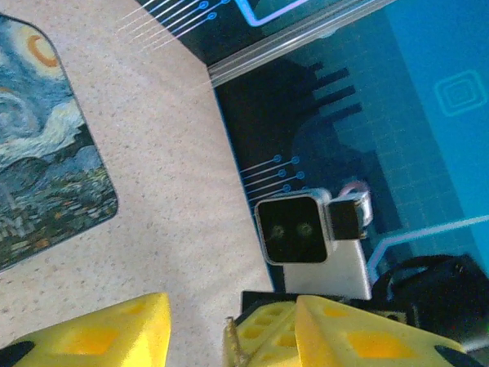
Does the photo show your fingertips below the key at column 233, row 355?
no

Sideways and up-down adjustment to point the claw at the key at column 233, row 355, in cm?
0 cm to the right / 4 cm down

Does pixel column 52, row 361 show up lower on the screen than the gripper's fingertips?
yes

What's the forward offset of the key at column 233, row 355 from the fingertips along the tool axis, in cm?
about 2 cm

